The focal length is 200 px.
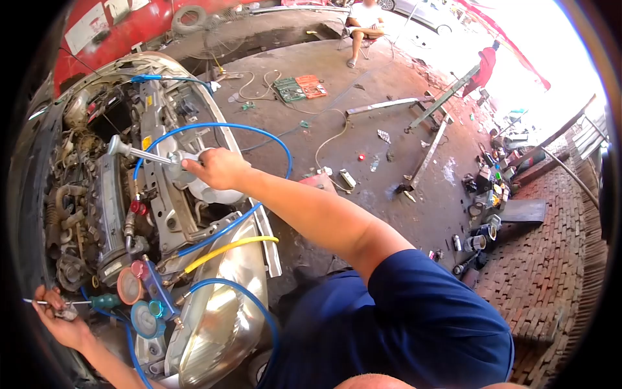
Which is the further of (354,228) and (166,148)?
(166,148)

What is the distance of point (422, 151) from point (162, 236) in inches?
98.27

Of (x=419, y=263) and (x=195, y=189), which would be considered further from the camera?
(x=195, y=189)

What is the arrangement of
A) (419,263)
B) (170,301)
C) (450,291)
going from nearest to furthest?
(450,291) → (419,263) → (170,301)

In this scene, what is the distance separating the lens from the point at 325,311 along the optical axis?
1.137 ft

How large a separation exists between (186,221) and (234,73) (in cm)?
234.2

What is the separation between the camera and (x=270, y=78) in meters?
2.06

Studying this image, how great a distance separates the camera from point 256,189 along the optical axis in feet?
1.13

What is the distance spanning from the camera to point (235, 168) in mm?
351

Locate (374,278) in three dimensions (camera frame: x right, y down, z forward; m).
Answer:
(0.091, 0.118, 0.251)

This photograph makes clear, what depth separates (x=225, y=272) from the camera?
0.53m

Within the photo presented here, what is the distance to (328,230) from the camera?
316mm

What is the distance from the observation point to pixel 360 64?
239.5 centimetres

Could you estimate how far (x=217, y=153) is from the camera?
1.194ft

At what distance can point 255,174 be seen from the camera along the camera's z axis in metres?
0.35

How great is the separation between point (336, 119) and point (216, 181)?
1750 mm

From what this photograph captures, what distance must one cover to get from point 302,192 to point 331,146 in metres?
1.58

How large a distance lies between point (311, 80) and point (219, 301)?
2.34 meters

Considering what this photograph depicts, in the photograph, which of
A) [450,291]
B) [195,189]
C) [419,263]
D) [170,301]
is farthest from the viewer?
[195,189]

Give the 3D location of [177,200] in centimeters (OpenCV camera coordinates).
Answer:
(-34.1, 1.6, 43.1)

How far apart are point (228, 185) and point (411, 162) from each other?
2102mm

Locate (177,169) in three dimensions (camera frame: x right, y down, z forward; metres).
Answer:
(-0.291, -0.054, 0.364)
